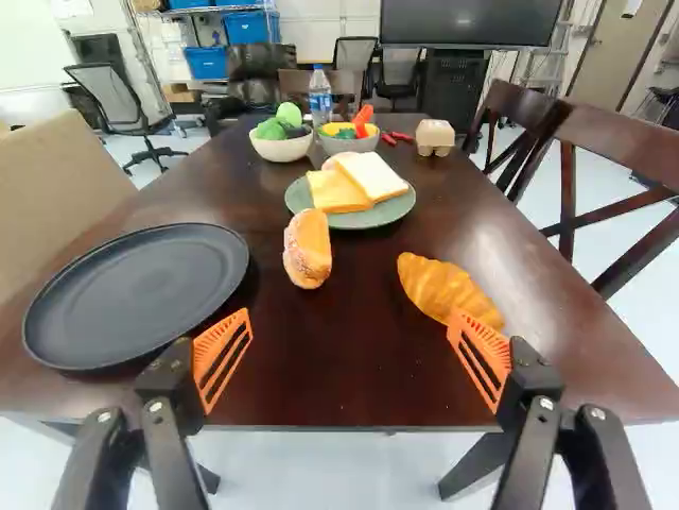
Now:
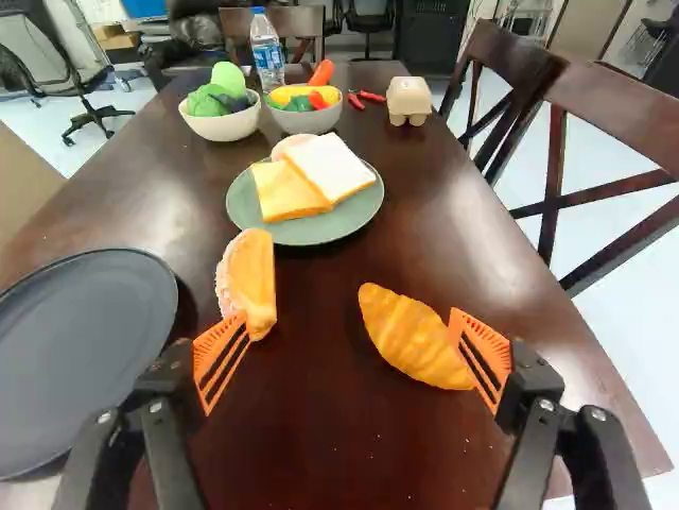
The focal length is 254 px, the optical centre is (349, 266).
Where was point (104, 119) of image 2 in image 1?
[161, 157]
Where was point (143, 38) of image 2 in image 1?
[203, 96]
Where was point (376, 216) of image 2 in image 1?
[409, 213]
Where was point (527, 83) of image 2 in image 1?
[539, 123]
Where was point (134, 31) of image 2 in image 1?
[195, 89]
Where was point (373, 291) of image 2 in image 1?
[411, 257]
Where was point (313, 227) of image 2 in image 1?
[356, 220]
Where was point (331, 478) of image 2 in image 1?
[377, 390]
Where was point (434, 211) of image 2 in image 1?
[459, 214]
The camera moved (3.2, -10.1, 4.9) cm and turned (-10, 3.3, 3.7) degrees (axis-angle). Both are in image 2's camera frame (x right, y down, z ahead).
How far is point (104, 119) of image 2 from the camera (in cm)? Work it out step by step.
In image 1: (161, 157)
Lens distortion: too large to triangulate
Depth ≈ 244.7 cm
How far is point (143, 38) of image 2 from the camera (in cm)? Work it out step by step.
In image 1: (203, 96)
Lens distortion: too large to triangulate
Depth ≈ 254.4 cm
